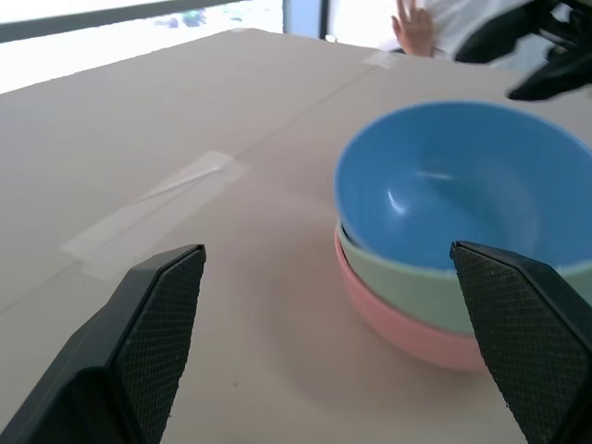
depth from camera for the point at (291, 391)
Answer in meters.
Approximately 0.203 m

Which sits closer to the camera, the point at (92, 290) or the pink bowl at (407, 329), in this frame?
The pink bowl at (407, 329)

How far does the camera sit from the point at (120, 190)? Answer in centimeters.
Approximately 36.6 cm

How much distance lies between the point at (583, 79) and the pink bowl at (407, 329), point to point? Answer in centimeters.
Approximately 21.6 cm

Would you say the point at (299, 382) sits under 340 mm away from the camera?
Yes

